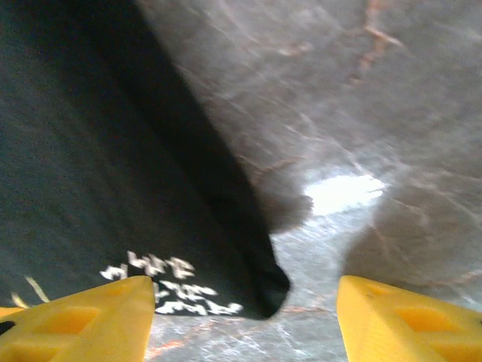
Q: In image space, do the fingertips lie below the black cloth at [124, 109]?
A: Yes.
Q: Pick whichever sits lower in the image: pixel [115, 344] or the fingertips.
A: Pixel [115, 344].
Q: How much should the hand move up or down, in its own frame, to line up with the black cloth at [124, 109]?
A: Up: 5.3 cm.
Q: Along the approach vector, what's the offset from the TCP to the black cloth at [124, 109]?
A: About 1.6 cm.
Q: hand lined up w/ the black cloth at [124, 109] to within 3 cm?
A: No.
